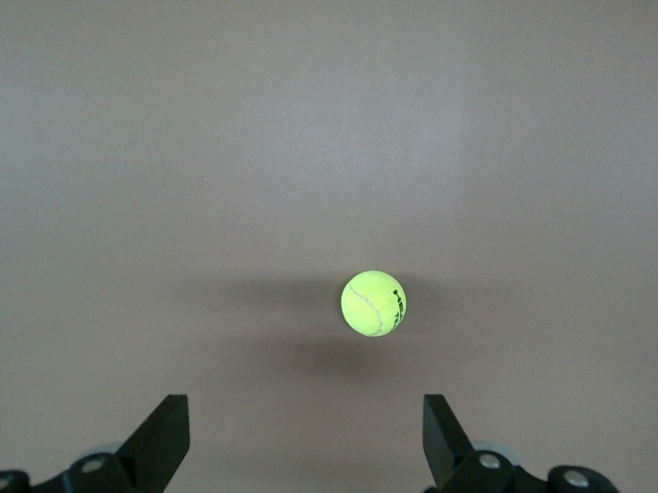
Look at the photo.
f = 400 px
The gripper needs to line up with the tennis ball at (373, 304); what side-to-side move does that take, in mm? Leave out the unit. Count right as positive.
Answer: +50
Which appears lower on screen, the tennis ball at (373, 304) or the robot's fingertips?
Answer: the robot's fingertips
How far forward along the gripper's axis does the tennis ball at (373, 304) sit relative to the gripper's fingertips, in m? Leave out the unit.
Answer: 0.22
